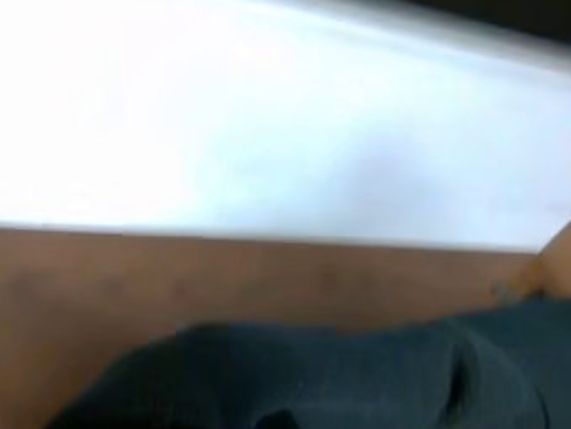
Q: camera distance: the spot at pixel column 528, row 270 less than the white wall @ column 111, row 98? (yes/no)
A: No
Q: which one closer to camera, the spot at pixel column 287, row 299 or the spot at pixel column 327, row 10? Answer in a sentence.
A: I'd say the spot at pixel column 327, row 10.
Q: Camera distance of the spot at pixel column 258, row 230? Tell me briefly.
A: Looks like 85.9 cm.
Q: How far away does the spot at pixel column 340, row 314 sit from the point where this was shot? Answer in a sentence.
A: The spot at pixel column 340, row 314 sits about 82.6 cm away.
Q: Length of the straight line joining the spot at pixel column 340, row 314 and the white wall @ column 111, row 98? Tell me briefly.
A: Close to 45.3 cm.
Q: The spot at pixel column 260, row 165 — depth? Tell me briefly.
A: Roughly 76.1 cm.
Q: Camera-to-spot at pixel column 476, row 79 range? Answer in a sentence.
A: The depth is 77.3 cm.
